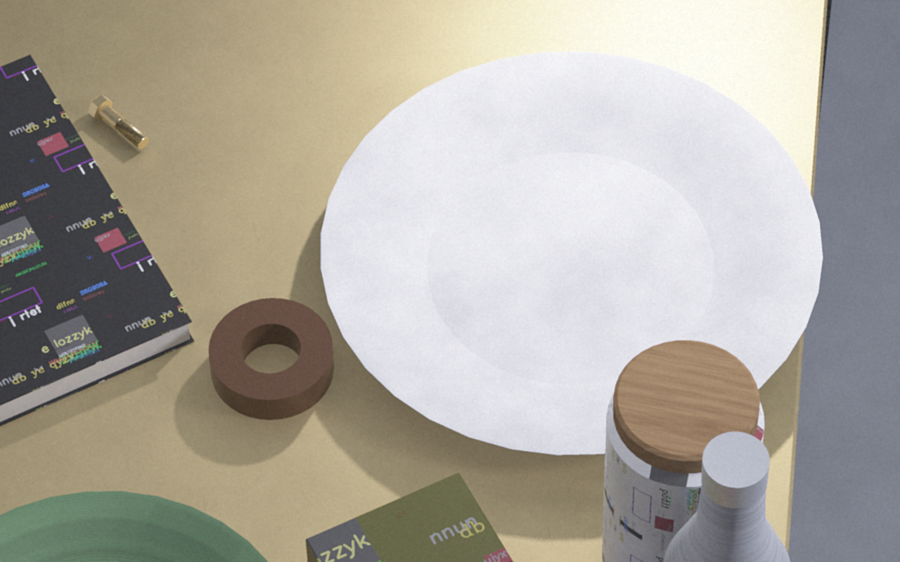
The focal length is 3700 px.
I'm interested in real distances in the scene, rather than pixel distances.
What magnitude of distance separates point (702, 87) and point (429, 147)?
0.15 m

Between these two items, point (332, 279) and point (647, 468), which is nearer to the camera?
point (647, 468)

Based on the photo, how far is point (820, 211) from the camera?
9.852ft

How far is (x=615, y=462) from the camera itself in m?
1.78

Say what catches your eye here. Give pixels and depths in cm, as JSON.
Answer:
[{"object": "jar", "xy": [668, 440], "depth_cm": 175.1}]

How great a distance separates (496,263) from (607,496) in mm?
222

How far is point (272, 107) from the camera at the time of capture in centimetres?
207.0

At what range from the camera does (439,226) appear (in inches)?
79.32

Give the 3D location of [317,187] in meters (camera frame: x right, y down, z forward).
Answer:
(-0.073, -0.051, 2.037)

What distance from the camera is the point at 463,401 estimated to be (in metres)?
1.93

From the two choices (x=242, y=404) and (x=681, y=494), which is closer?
(x=681, y=494)

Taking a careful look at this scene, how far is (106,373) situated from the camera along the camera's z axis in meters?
1.96

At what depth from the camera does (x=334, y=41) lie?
2.10m

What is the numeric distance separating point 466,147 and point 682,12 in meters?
0.16

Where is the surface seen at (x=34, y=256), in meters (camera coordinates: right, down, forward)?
(-0.223, -0.013, 1.989)

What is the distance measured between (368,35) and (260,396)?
0.873 feet

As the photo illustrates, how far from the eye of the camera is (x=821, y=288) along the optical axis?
2958 mm
